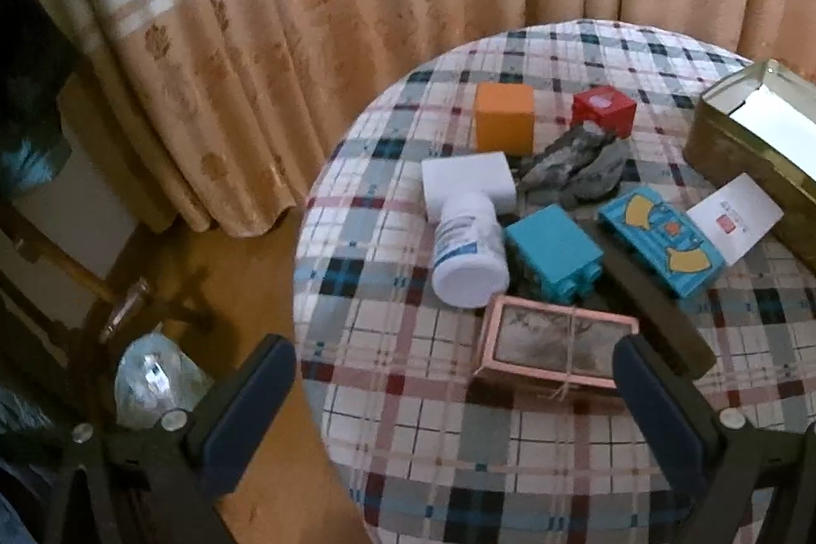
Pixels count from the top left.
The red cube at (607, 107): which way does the white bottle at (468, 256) have to move to get there, right or left?
=> right
Is the width of the white bottle shorter than 5 cm? Reply YES or NO.
=> YES
In comparison to the red cube at (607, 107), how is the white bottle placed relative to the camera: farther or closer?
=> closer
To reach the red cube at (607, 107) in this image, which way should the white bottle go vertically?
=> up
How far should the white bottle at (468, 256) move left/right, up/down and forward/back, in the camera's frame, to reach where the orange cube at (503, 107) is? Report lengths in cm.
=> 2.6 cm to the right; 9.2 cm up; 7.3 cm forward
